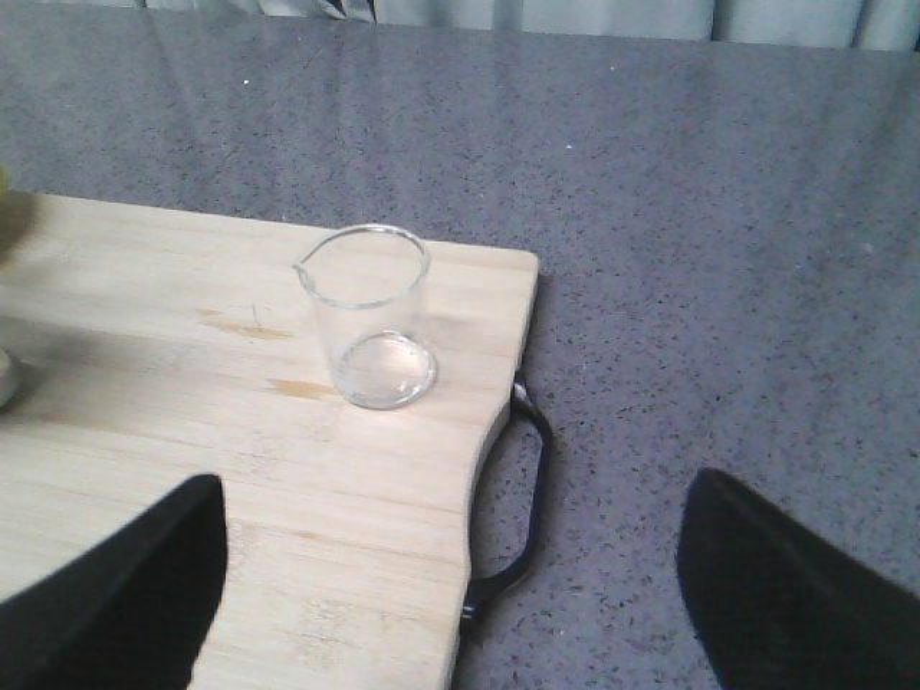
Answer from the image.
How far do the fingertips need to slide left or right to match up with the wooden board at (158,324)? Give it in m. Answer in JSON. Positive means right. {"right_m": -0.142}
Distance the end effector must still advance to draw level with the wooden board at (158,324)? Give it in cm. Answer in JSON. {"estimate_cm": 21.7}
